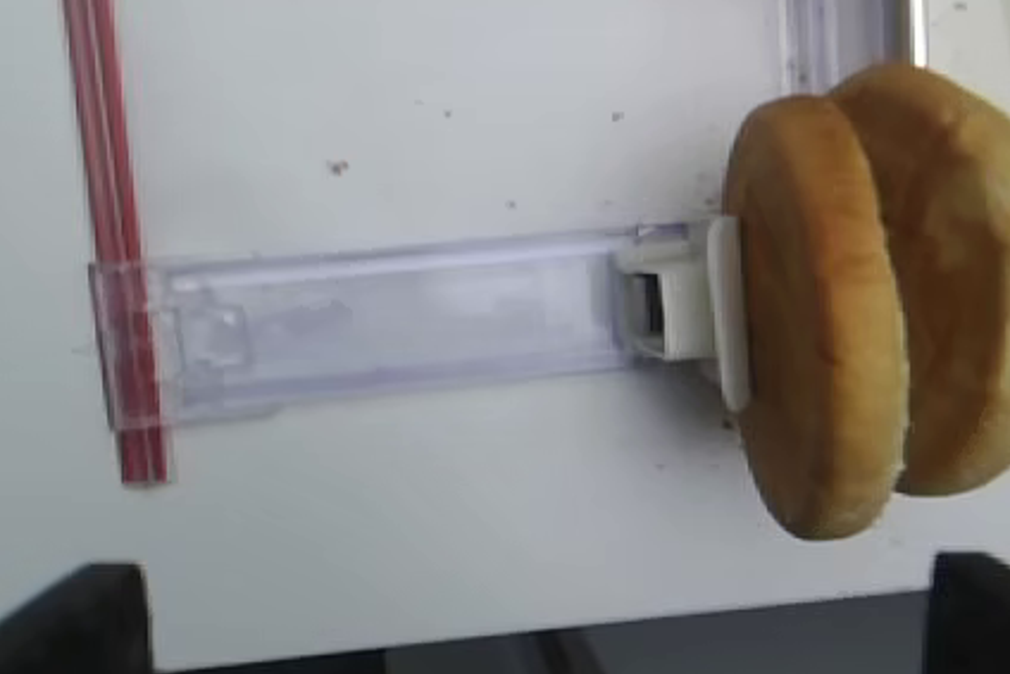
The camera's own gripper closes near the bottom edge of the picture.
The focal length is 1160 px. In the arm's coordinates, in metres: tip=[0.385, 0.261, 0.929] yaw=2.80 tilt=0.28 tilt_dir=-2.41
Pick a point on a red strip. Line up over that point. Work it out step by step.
Red strip: pixel (113, 248)
Where the gripper would land: (436, 399)
Offset right in the picture ≈ -0.073 m
Offset up in the picture ≈ 0.036 m
Picture right, in the arm's axes = (cos(yaw), sin(yaw)) = (cos(2.80), sin(2.80)) = (-0.942, 0.335)
Picture up, in the arm's axes = (-sin(yaw), cos(yaw)) = (-0.335, -0.942)
Move = offset right × picture right + offset up × picture up = -0.073 × (-0.942, 0.335) + 0.036 × (-0.335, -0.942) = (0.057, -0.058) m
Target = tip + move = (0.385, 0.261) + (0.057, -0.058) = (0.442, 0.203) m
Length of the move = √(0.057² + (-0.058)²) = 0.081 m
Already lined up (within 0.02 m)? 0.081 ≥ 0.02, so no
